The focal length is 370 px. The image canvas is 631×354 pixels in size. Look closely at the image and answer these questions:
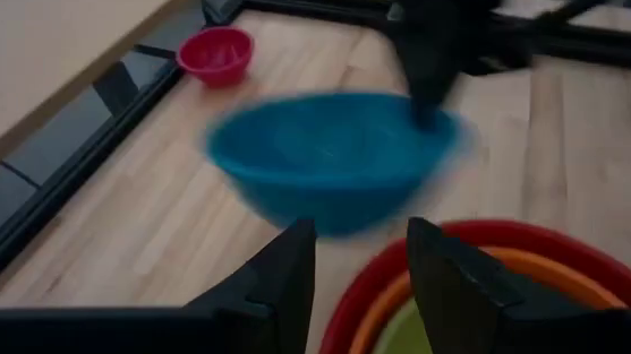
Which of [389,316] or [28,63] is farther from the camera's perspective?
[28,63]

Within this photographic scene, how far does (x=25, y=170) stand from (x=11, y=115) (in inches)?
3.03

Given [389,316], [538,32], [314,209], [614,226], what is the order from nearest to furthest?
[314,209], [389,316], [614,226], [538,32]

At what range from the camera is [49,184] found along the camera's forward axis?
467mm

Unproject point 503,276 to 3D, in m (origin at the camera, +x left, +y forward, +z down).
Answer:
(-0.036, 0.068, 0.019)

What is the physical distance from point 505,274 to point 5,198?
23.74 inches

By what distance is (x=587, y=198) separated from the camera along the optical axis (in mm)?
401

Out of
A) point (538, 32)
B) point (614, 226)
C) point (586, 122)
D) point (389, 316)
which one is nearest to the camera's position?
point (389, 316)

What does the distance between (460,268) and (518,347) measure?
0.020 meters

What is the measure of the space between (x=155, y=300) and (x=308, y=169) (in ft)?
0.797

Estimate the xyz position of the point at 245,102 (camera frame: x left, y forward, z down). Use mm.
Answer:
(103, 549, -111)

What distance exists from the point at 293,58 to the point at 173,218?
324 millimetres

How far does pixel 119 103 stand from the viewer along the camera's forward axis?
551mm

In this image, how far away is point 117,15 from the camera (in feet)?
2.164

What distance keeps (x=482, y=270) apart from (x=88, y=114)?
24.14 inches

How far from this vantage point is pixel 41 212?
17.51 inches

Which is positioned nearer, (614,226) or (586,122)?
(614,226)

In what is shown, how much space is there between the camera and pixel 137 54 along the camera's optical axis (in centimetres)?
62.4

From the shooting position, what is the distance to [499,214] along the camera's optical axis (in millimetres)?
400

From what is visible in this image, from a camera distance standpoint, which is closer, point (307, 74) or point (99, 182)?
point (99, 182)

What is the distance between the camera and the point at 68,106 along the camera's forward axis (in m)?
0.566

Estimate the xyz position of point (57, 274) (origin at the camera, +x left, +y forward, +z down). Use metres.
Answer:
(0.279, 0.410, 0.105)

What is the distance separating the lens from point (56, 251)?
427mm
